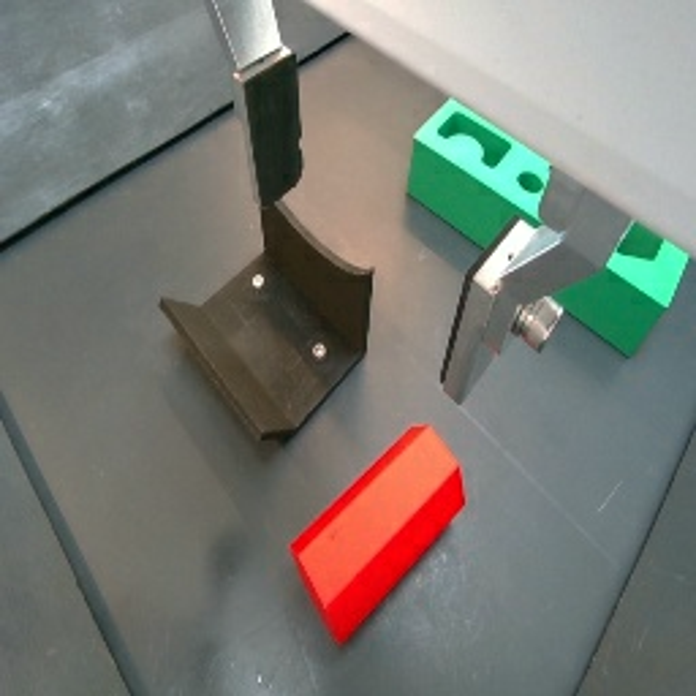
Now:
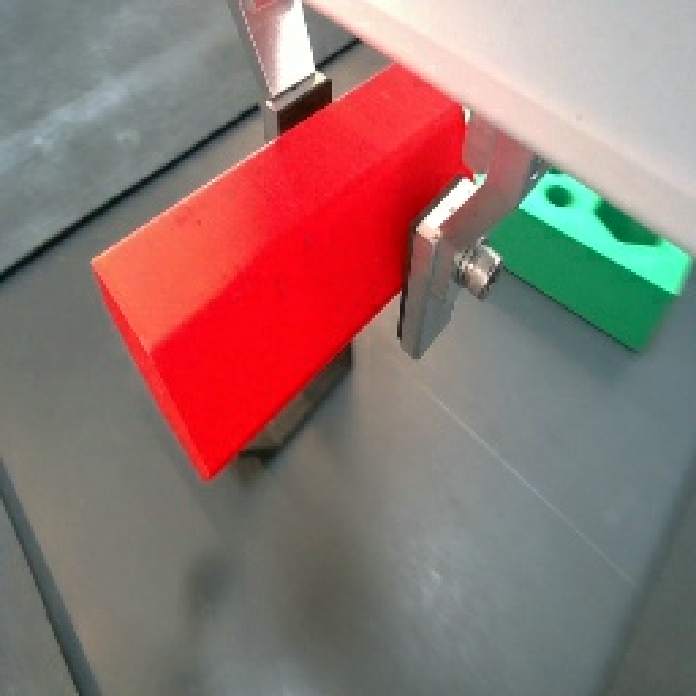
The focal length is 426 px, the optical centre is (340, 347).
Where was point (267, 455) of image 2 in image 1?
[285, 437]
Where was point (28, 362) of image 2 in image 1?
[41, 332]
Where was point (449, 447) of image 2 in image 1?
[456, 436]
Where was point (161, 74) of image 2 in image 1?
[172, 43]
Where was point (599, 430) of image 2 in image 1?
[592, 427]
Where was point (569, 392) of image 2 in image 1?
[566, 390]
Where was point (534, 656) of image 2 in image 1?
[530, 629]
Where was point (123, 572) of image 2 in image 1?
[147, 543]
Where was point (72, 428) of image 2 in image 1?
[89, 401]
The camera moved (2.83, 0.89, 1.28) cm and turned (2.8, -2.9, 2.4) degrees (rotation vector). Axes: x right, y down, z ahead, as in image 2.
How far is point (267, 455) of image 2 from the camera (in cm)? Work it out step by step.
Match in image 1: (285, 437)
Lens distortion: small, but non-square pixels can throw off triangulation
Depth ≈ 29.6 cm
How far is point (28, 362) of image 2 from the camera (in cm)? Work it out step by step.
Match in image 1: (41, 332)
Lens distortion: small
With the camera's turn undone = (41, 332) rotated by (-2.8, 2.9, -2.4) degrees = (72, 365)
Parallax in x = 72 - 28 = 44 px
Pixels from centre = 72 - 340 = -268 px
Depth = (focal length * move right - pixels from centre * move ahead) / parallax = (426 * 2.83 - (-268) * 1.28) / 44 = (1205.58 - (-343.04)) / 44 = 1548.62 / 44 = 35.2 cm
